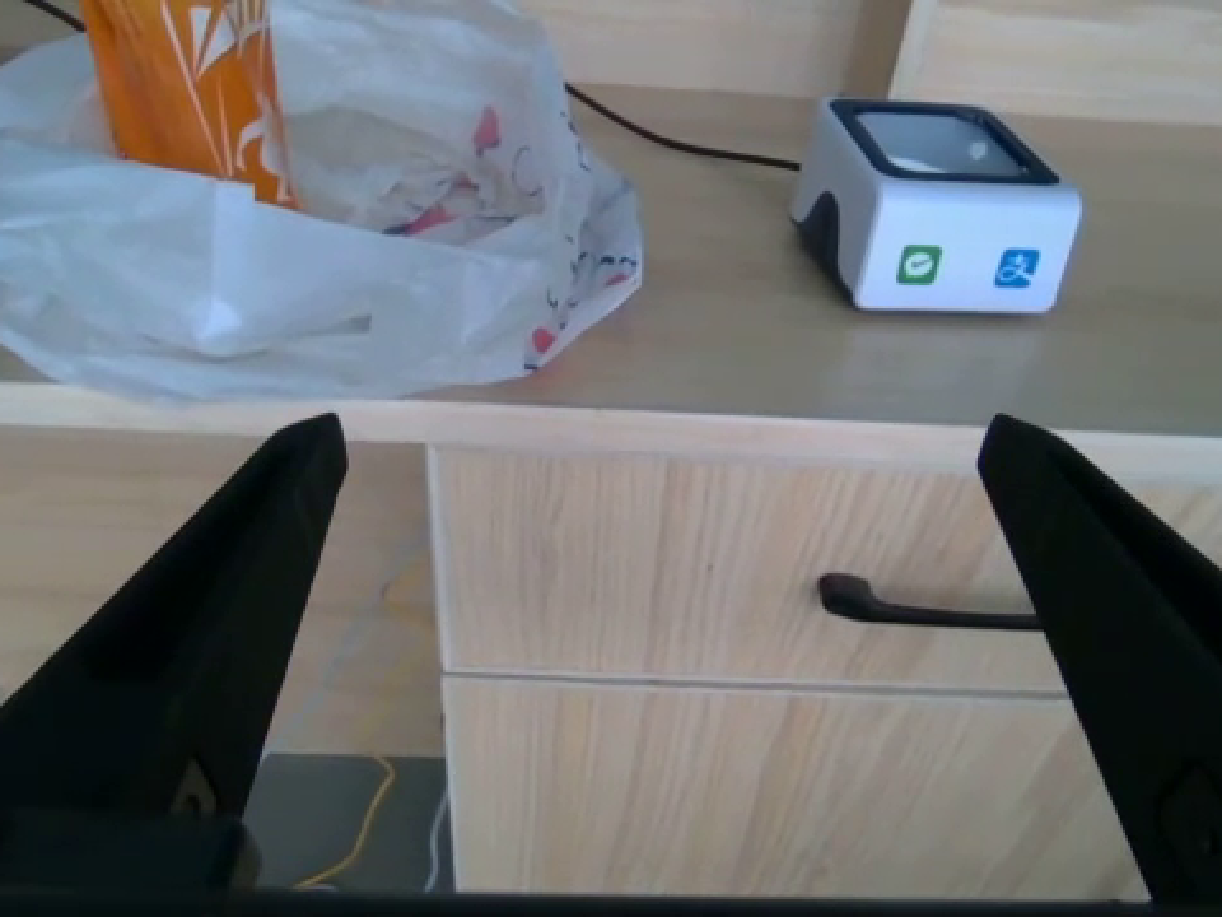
**Which side of the orange bottle at pixel <176, 77>, left or right from the camera's view, is farther from the scanner at pixel <940, 205> for a hand to reach in?
A. right
B. left**
B

**Were the wrist camera rolled upside down about its lens axis, would the scanner at pixel <940, 205> show up to the left or right of the orange bottle at pixel <176, 77>?
A. left
B. right**
A

